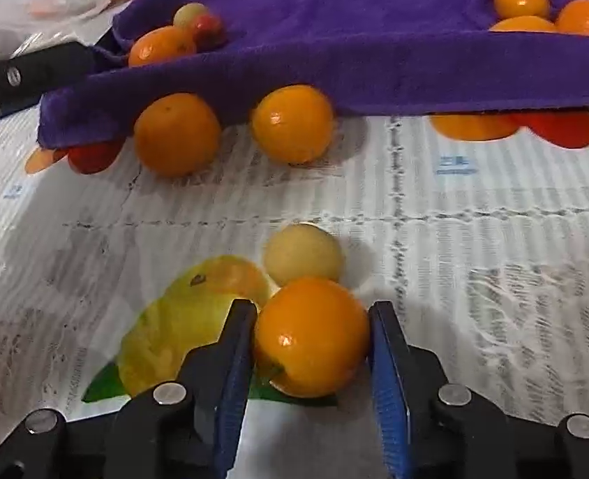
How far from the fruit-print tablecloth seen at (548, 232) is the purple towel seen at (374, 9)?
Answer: The vector from the purple towel seen at (374, 9) to the fruit-print tablecloth seen at (548, 232) has a length of 19.0 cm.
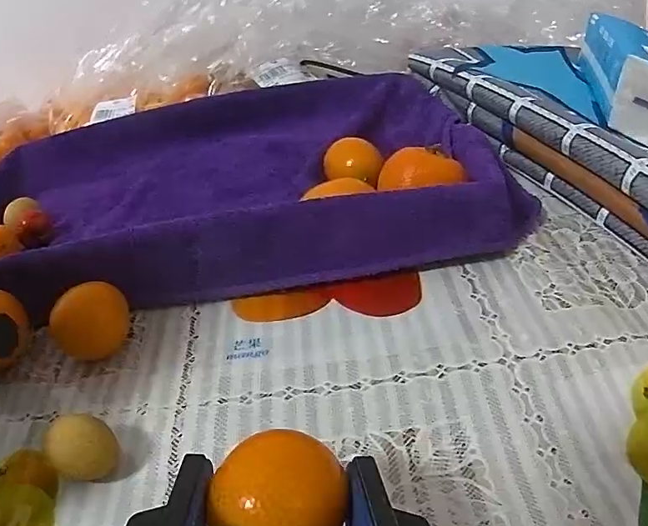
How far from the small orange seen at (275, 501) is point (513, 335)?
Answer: The vector from point (513, 335) to the small orange seen at (275, 501) has a length of 12.9 cm.
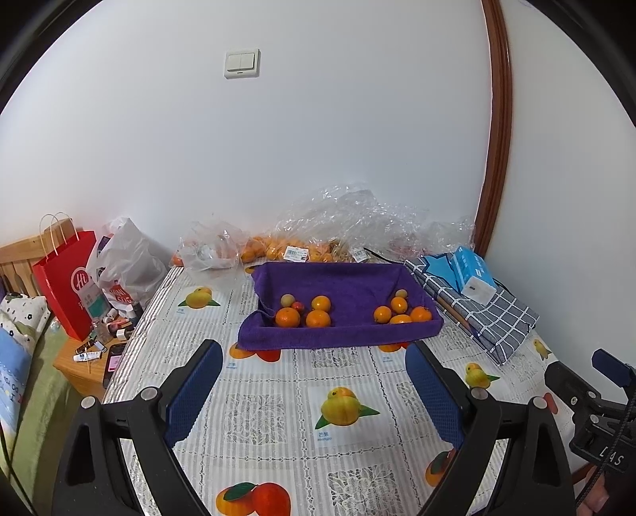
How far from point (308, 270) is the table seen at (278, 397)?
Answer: The vector from the table seen at (278, 397) to point (308, 270) has a length of 30.1 cm.
